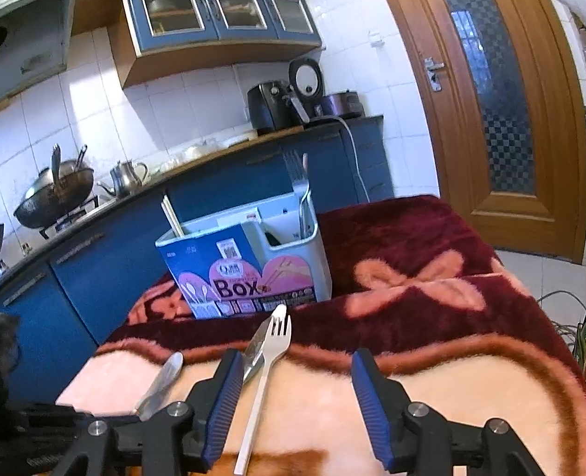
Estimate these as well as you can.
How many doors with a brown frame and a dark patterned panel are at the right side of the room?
One
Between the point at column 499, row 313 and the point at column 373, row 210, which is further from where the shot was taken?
The point at column 373, row 210.
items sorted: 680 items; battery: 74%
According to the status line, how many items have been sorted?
680 items
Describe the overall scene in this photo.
A kitchen with blue cabinets and white wall tiles is seen behind a surface covered by a fuzzy, patterned dark red and peach cloth. A blue and white box with utensils in it sits on the cloth, and more cutlery lies in front of it. Dark gripper fingers show at the bottom, and a brown door stands at the right.
